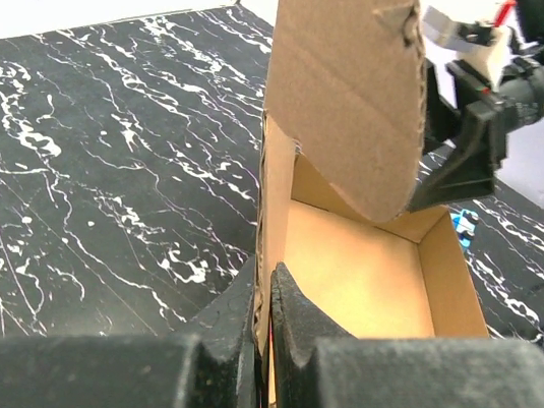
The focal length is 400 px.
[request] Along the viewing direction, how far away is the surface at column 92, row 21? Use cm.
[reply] 57.4 centimetres or so.
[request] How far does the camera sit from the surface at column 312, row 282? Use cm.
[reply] It's 37.8 centimetres away.
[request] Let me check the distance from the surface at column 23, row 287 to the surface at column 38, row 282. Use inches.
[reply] 0.4 inches or so.
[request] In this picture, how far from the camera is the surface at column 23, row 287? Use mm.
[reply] Maybe 287 millimetres.
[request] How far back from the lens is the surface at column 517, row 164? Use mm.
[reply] 691 millimetres or so.
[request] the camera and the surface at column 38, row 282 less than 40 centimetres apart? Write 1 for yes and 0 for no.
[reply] 1
